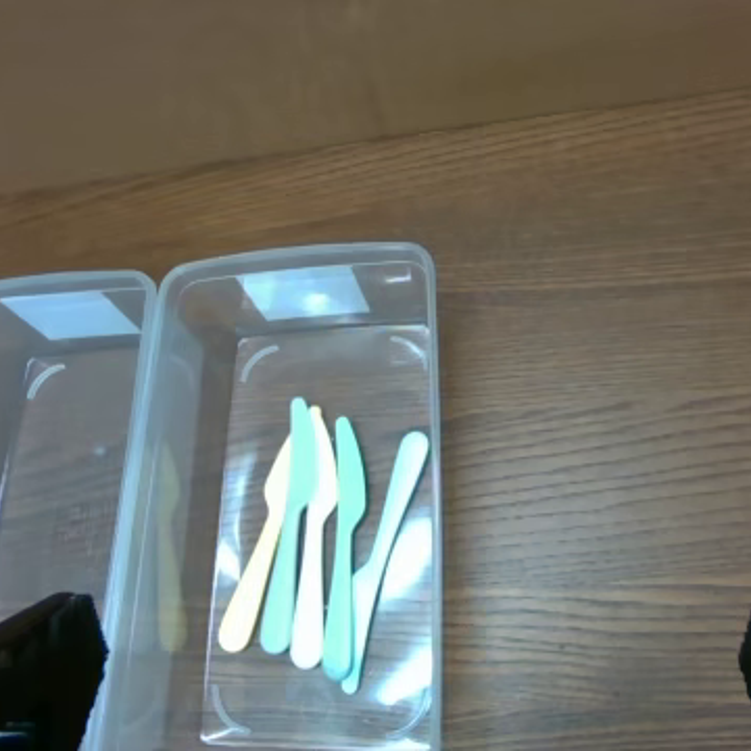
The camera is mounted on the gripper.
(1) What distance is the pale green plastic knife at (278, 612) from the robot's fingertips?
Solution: 39.2 centimeters.
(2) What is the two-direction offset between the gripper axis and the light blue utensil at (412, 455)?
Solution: Left 0.3 centimeters, down 17.8 centimeters.
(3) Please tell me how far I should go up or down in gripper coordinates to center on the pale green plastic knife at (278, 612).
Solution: Down 26.4 centimeters.
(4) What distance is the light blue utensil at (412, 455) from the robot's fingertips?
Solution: 37.9 centimeters.
